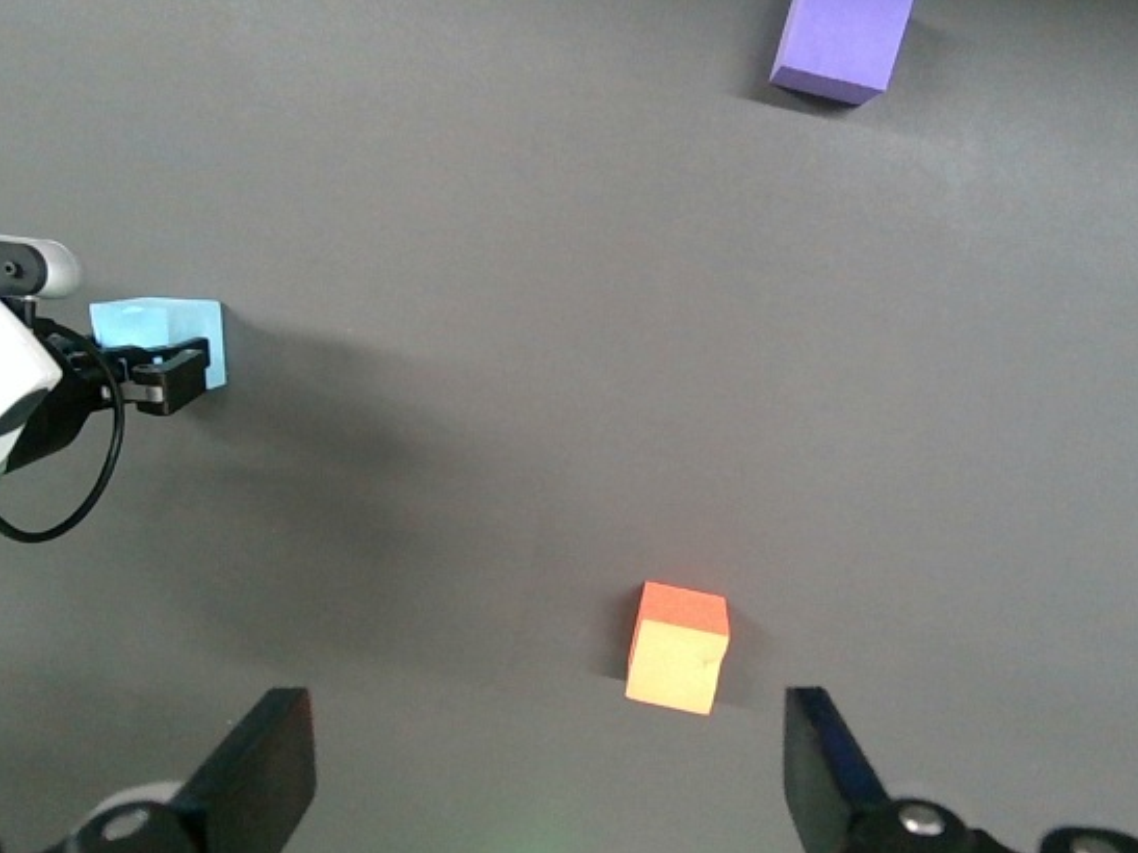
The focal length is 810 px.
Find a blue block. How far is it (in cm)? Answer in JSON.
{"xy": [154, 335], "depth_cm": 53.4}
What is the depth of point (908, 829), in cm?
10.3
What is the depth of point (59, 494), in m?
0.635
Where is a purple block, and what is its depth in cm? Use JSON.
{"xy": [845, 30], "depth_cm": 44.8}
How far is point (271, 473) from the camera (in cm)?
61.2
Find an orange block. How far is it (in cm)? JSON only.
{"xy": [677, 648], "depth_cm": 54.3}
